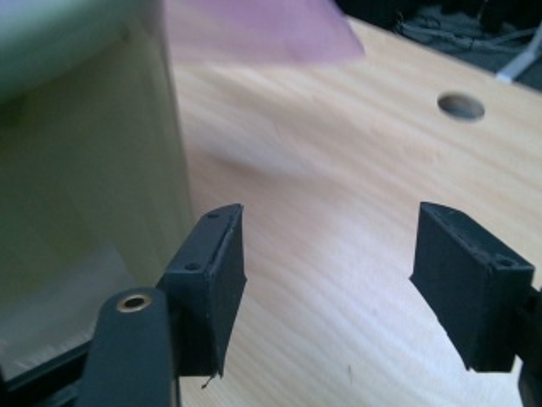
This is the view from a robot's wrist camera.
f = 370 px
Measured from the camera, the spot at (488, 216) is 0.281 m away.
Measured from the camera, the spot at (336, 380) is 0.211 m away.
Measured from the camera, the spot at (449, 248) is 0.081 m away.
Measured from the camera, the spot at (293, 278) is 0.254 m away.
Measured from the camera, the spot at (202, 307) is 0.071 m away.
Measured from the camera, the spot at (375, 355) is 0.219 m away.
